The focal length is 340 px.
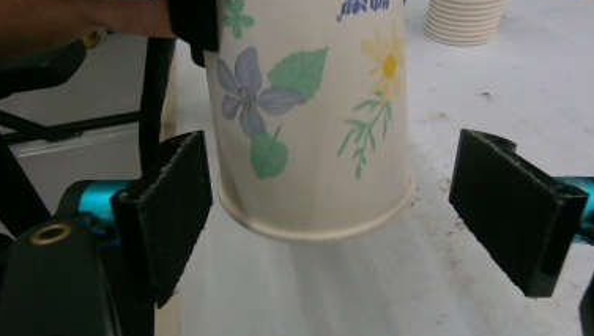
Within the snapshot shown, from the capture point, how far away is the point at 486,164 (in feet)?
0.31

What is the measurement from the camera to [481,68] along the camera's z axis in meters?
0.32

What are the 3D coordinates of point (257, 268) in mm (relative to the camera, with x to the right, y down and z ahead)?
(-22, 55, 188)

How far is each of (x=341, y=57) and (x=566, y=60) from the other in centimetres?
33.9

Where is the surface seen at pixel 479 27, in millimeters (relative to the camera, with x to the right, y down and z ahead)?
(183, -140, 337)

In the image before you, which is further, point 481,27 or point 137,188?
point 481,27

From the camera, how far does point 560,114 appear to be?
0.26m

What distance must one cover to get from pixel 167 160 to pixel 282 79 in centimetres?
3.7

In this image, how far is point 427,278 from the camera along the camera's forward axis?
0.17 metres

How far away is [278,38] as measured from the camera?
0.265ft

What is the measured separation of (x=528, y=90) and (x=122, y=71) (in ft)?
6.26

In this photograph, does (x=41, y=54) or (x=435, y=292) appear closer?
(x=435, y=292)

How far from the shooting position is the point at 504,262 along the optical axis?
0.09 m

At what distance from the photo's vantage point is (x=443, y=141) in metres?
0.25

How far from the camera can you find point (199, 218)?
0.10m

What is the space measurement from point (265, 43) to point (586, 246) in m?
0.20

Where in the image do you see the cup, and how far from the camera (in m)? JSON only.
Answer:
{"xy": [309, 100], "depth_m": 0.086}
